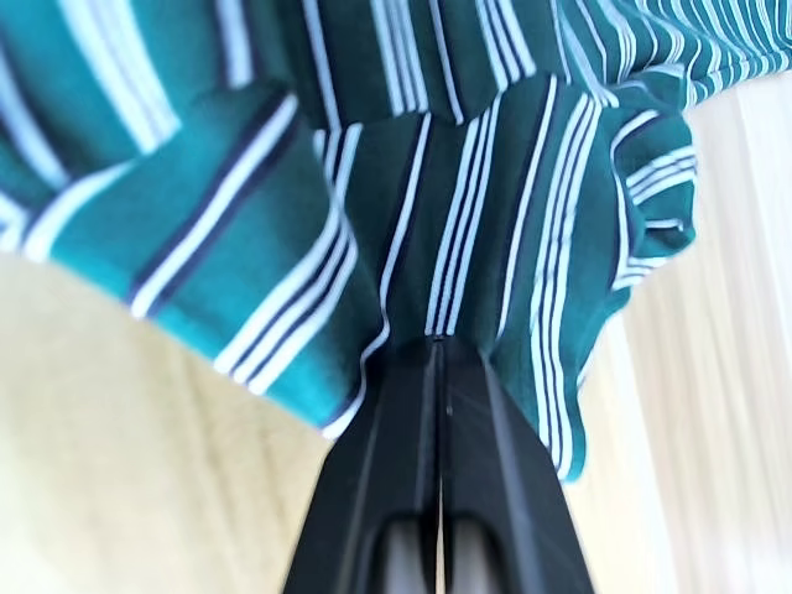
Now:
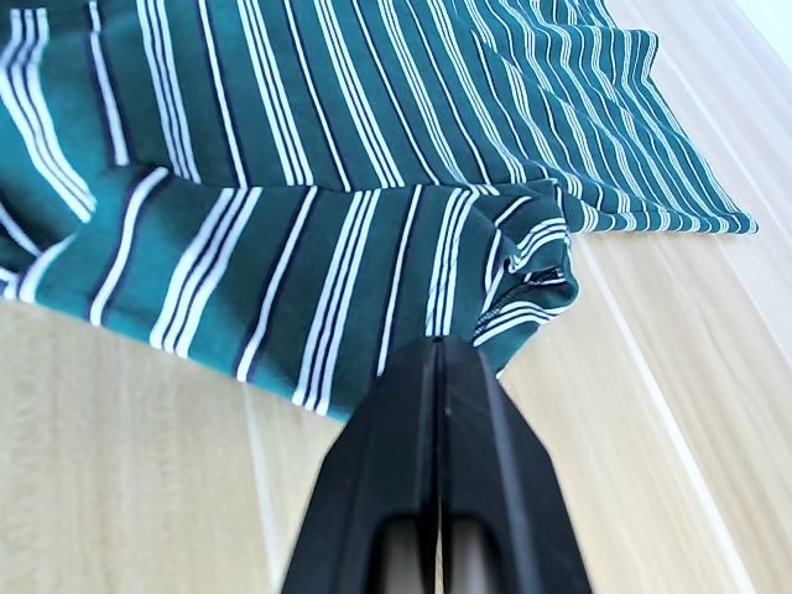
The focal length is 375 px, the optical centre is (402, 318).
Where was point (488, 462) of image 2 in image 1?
on the gripper
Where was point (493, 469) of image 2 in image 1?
on the gripper
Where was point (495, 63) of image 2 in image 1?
out of view
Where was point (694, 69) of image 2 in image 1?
out of view
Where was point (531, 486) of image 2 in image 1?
on the gripper
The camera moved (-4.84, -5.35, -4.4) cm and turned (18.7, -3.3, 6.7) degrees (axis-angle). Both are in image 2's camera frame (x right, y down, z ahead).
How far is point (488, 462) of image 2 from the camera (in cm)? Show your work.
In image 1: it moves with the camera, so can't triangulate
Depth ≈ 6.0 cm
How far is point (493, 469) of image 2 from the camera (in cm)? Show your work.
In image 1: it moves with the camera, so can't triangulate
Depth ≈ 5.9 cm
